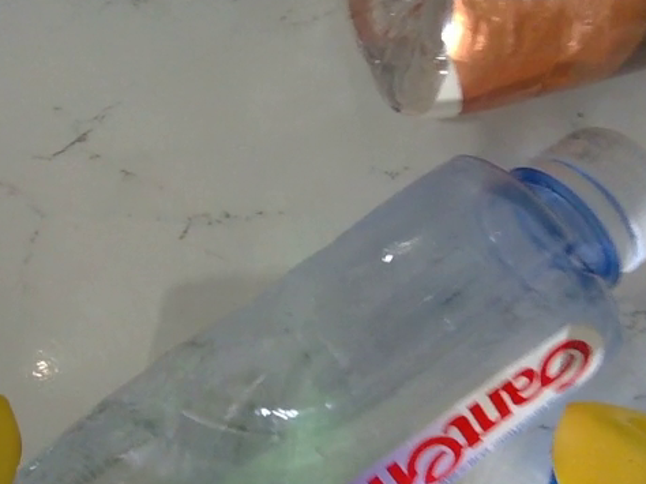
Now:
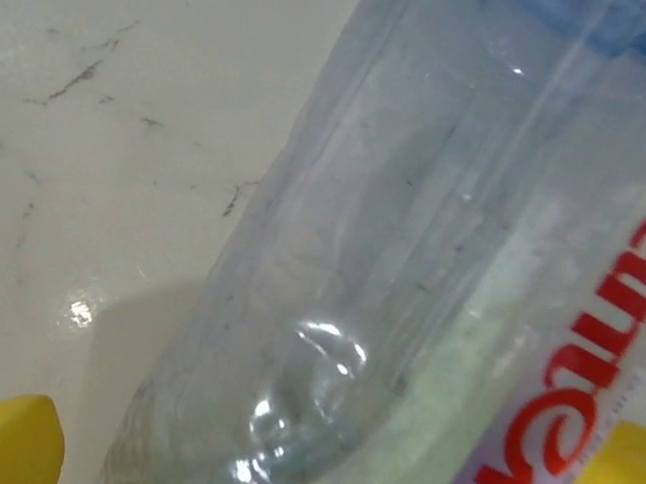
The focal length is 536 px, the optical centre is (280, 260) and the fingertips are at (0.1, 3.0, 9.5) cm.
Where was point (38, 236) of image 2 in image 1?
[41, 254]
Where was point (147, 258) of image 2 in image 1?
[123, 270]
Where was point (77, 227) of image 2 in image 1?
[70, 247]
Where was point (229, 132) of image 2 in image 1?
[184, 180]
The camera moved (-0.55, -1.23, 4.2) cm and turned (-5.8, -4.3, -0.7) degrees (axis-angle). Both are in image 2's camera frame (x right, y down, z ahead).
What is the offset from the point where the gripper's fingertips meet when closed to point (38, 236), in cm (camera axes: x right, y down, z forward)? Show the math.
Same point in image 1: (41, 254)
Lens distortion: small
Corrected for the turn = (41, 254) rotated by (5.8, 4.3, 0.7) degrees = (87, 198)
Disparity in x = 87 - 38 = 49 px
Pixels from centre = 87 - 280 = -193 px
Depth = (focal length * move right - pixels from centre * move ahead) / disparity = (536 * (-0.55) - (-193) * 4.2) / 49 = (-294.8 - (-810.6)) / 49 = 515.8 / 49 = 10.5 cm
Right of the camera = (x - centre x) * depth / focal length = (38 - 280) * 10.5 / 536 = -4.7 cm
Down from the camera = (y - centre y) * depth / focal length = (236 - 260) * 10.5 / 536 = -0.5 cm
From the fingertips = (right, down, depth) - fingertips = (-4.7, -0.5, 10.5) - (0.1, 3.0, 9.5) = (-4.8, -3.5, 1.0) cm
Between the fingers? no
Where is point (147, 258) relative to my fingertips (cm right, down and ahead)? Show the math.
Same point in image 1: (123, 270)
Lens distortion: small
Corrected for the turn = (123, 270) rotated by (5.8, 4.3, 0.7) degrees = (166, 214)
Disparity in y = 214 - 258 = -44 px
Pixels from centre = 214 - 260 = -46 px
Depth = (focal length * move down - pixels from centre * move ahead) / disparity = (536 * (-1.23) - (-46) * 4.2) / (-44) = (-659.28 - (-193.2)) / (-44) = -466.08 / (-44) = 10.6 cm
Right of the camera = (x - centre x) * depth / focal length = (147 - 280) * 10.6 / 536 = -2.6 cm
Down from the camera = (y - centre y) * depth / focal length = (258 - 260) * 10.6 / 536 = 0.0 cm
From the fingertips = (right, down, depth) - fingertips = (-2.6, 0.0, 10.6) - (0.1, 3.0, 9.5) = (-2.7, -3.0, 1.1) cm
Between the fingers? no
